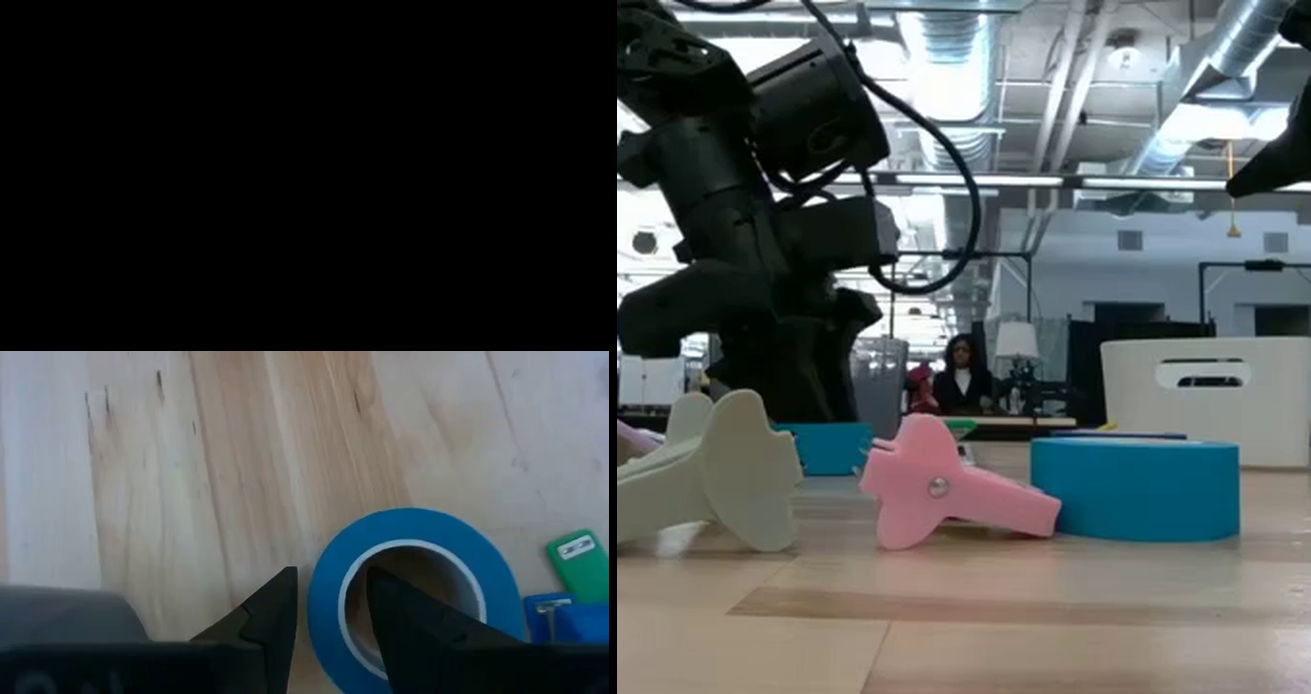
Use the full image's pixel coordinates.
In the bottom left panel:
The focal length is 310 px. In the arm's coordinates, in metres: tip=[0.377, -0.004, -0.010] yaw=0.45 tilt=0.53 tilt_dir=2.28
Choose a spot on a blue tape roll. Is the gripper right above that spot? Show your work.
Blue tape roll: at (419, 537)
Spot straight below the gripper: (334, 579)
Gap right in the picture ≈ 0.027 m
Gap up in the picture ≈ 0.012 m
Picture right, in the arm's axes = (cos(yaw), sin(yaw)) = (cos(0.45), sin(0.45)) = (0.900, 0.435)
Picture up, in the arm's axes = (-sin(yaw), cos(yaw)) = (-0.435, 0.900)
Move = gap right × picture right + gap up × picture up = 0.027 × (0.900, 0.435) + 0.012 × (-0.435, 0.900) = (0.019, 0.023) m
New position = tip + move = (0.377, -0.004) + (0.019, 0.023) = (0.396, 0.019) m
Length of the move = √(0.019² + 0.023²) = 0.030 m
Lined up (within 0.02 m)? 0.030 ≥ 0.02, so no
